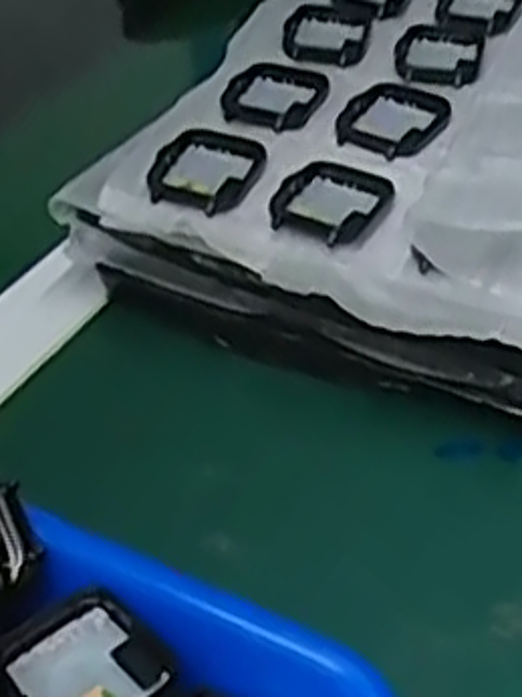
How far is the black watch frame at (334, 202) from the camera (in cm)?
43.8
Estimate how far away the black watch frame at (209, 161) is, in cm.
44.9
